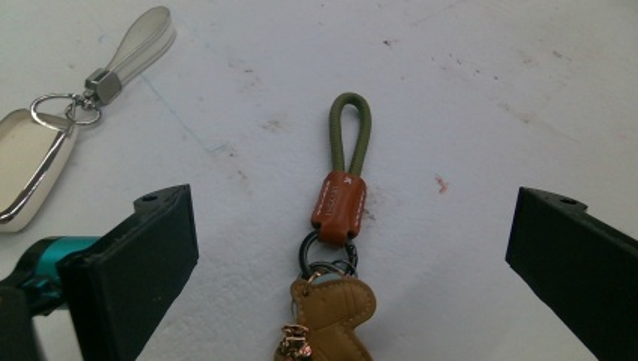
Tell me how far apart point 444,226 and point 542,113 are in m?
0.13

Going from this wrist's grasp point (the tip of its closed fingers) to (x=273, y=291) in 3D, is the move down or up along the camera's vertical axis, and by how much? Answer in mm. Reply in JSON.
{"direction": "down", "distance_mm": 43}

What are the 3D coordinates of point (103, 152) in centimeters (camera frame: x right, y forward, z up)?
(-12.2, 18.3, 1.6)

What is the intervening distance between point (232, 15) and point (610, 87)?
305 millimetres

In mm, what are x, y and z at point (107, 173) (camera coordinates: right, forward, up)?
(-115, 176, 4)

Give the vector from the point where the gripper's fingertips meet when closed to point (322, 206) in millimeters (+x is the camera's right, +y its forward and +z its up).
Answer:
(-8, 47, -5)

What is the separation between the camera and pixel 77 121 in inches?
7.51

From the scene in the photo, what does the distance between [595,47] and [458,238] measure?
0.826 feet

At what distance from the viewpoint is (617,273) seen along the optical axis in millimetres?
64

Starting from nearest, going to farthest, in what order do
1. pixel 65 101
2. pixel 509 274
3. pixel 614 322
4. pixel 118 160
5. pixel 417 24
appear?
1. pixel 614 322
2. pixel 509 274
3. pixel 118 160
4. pixel 65 101
5. pixel 417 24

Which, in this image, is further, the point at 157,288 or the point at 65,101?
the point at 65,101

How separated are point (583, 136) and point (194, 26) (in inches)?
11.60

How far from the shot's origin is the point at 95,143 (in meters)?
0.19

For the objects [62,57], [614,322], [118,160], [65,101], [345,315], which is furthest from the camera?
[62,57]

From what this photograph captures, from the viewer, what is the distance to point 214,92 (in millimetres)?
217

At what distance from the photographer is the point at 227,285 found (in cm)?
14.8

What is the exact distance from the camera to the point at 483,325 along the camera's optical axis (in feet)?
0.48

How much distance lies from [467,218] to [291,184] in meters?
0.10

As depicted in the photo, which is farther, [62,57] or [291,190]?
[62,57]

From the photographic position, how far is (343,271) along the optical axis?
147mm

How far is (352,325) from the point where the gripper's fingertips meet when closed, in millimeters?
53

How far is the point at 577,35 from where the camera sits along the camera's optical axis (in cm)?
29.4

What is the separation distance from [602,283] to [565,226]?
14mm

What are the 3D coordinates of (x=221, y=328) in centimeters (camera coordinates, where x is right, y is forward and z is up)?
(-4.1, 13.8, -6.3)

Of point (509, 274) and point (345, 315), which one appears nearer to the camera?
point (345, 315)

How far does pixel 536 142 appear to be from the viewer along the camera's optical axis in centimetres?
21.3

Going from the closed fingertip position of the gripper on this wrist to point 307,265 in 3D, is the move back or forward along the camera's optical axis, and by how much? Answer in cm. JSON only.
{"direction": "forward", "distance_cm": 3.4}
